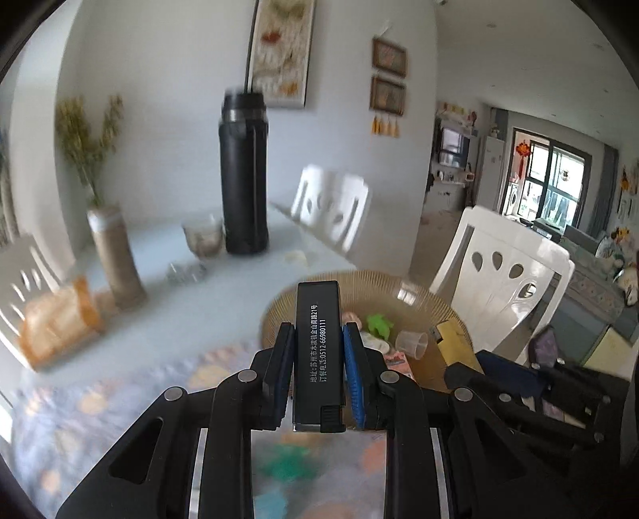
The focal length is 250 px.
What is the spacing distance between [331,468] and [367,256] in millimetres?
1383

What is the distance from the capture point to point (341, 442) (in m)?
0.215

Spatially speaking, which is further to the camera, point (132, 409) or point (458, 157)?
point (458, 157)

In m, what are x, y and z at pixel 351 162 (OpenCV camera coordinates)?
(0.174, -0.518, 1.133)

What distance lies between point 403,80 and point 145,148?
1.304 metres

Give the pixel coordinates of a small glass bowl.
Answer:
[203,237]

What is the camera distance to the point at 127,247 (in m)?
0.345

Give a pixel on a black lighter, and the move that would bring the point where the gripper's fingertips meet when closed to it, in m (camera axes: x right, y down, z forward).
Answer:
[318, 319], offset (0.001, -0.009, -0.010)

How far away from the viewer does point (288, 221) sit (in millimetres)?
809

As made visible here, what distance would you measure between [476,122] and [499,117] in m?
0.713

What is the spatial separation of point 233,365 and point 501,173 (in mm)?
5360

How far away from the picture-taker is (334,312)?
12.2 centimetres

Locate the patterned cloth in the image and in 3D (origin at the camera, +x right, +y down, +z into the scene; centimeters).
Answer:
(288, 467), at (-2.7, 19.3, 17.7)

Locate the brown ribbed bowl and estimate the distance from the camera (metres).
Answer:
(279,307), 0.314 metres

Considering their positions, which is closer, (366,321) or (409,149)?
(366,321)

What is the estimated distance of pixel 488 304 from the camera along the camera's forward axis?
0.533 metres

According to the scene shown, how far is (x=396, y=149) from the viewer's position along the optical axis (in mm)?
1227

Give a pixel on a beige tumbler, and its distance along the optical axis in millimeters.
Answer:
(116, 255), 322 millimeters

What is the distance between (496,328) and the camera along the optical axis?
504 mm

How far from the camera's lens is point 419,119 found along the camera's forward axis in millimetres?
1204

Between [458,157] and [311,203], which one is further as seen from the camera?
[458,157]

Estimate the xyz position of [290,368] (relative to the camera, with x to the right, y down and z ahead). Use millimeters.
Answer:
(-11, 41, 94)

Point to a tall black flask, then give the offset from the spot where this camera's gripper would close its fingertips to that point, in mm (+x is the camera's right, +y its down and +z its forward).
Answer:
(243,184), offset (-150, -207, 343)
